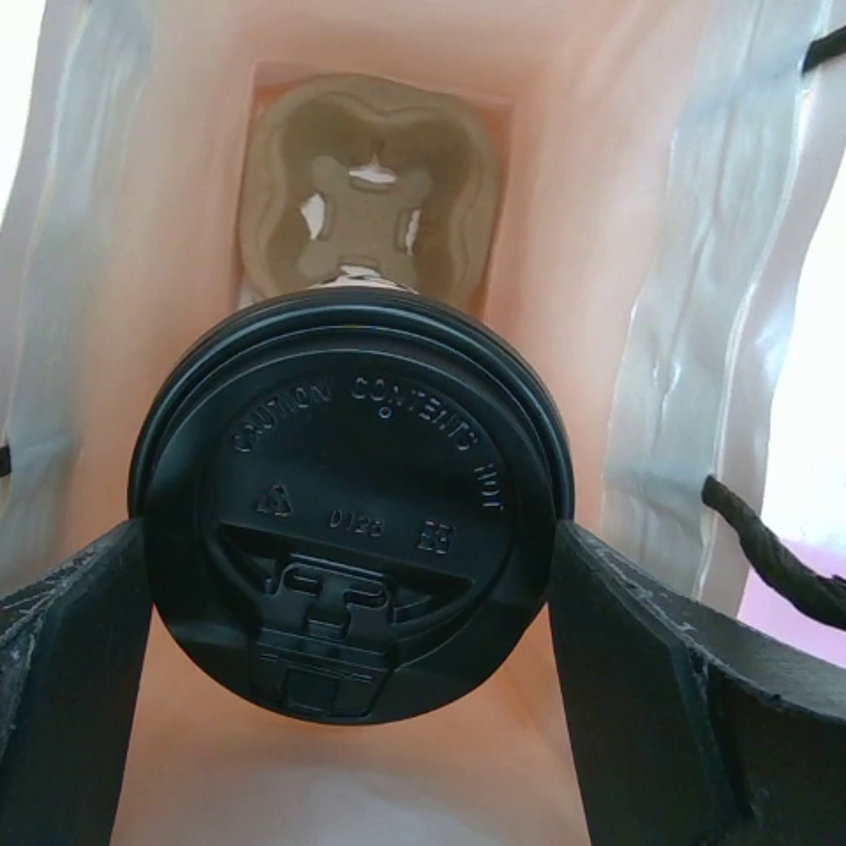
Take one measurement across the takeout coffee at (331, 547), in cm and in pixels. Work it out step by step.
Physical size: about 8.4 cm
Endpoints: (278, 713), (414, 295)
Size in the image = sqrt((414 - 278)^2 + (713 - 295)^2) = 440 px
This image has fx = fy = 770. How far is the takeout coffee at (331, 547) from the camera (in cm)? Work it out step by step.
Distance = focal length * physical size / size in the image = 770 * 8.4 / 440 = 14.7 cm
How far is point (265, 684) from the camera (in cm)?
14.8
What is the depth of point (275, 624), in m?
0.145
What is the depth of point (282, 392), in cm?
13.4
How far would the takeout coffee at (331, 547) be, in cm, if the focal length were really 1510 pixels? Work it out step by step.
Distance = focal length * physical size / size in the image = 1510 * 8.4 / 440 = 28.8 cm
